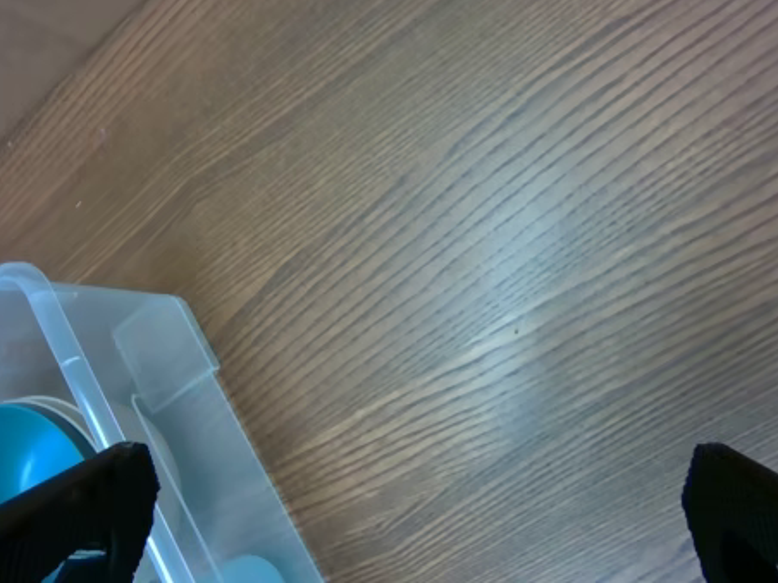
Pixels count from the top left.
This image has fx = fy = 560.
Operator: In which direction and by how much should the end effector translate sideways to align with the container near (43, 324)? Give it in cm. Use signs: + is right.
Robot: -20.3
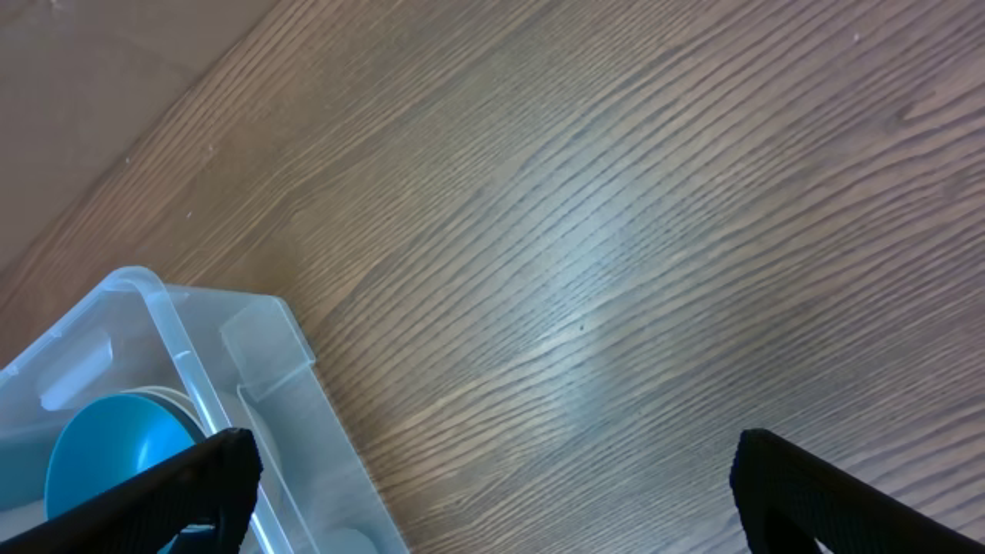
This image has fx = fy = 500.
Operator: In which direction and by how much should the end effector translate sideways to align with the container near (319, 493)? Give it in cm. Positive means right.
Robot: -14.5
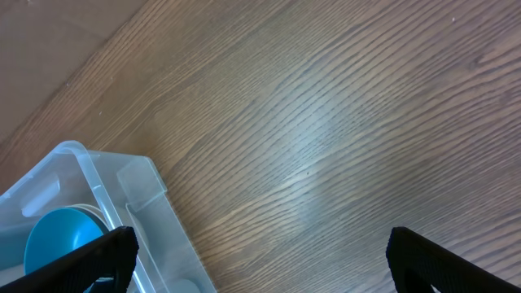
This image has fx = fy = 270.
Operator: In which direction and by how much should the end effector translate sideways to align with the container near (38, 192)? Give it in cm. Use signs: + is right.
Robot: -31.2
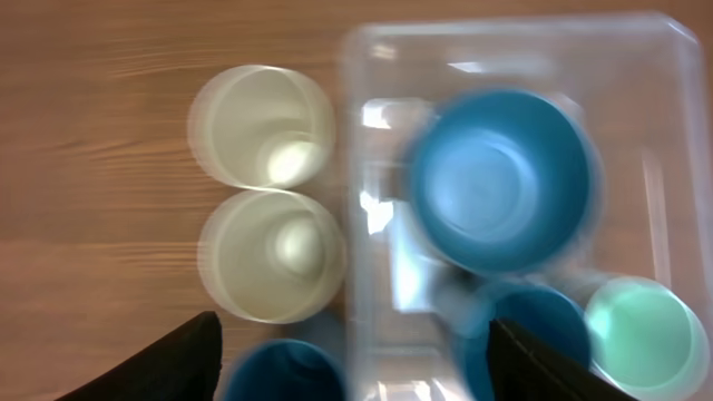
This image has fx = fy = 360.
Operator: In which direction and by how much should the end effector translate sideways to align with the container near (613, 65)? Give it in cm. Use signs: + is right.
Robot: 24.4
